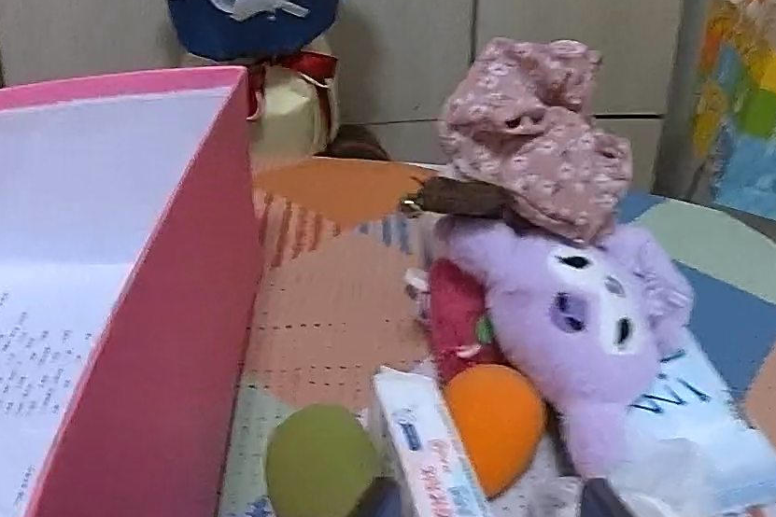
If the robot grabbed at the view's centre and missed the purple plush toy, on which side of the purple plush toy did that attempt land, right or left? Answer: left
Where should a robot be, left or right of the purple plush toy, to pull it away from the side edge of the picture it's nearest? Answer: left
